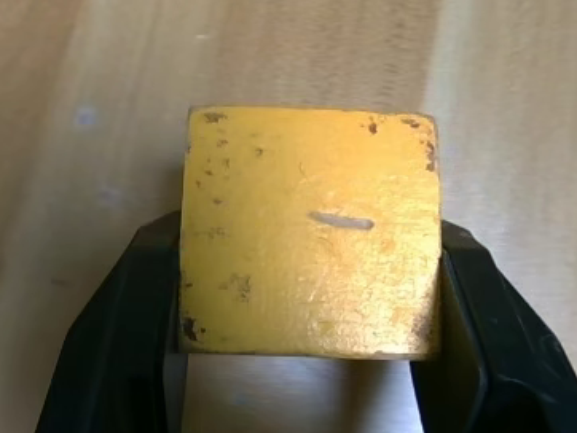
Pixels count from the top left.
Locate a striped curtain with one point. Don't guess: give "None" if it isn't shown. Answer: None
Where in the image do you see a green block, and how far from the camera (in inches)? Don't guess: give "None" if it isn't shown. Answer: None
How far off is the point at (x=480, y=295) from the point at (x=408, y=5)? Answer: It's about 3.0in.
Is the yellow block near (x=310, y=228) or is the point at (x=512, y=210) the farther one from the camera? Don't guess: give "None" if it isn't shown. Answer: Probably the point at (x=512, y=210).
